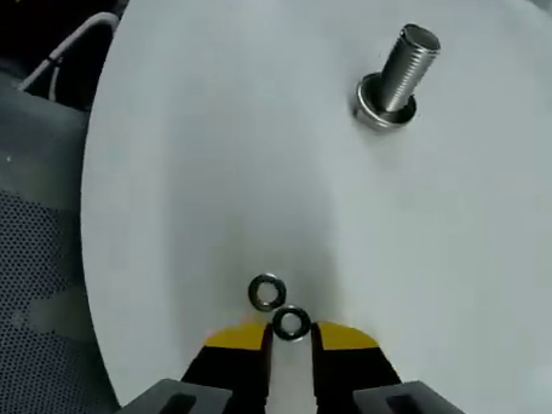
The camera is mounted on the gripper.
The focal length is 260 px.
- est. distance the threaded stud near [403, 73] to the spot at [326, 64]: 7.1 centimetres.
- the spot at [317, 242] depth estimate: 13.0 centimetres.
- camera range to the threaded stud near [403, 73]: 9.5 centimetres.
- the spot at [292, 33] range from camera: 16.0 centimetres.
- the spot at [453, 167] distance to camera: 13.4 centimetres.
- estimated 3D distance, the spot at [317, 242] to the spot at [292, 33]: 15.3 centimetres.
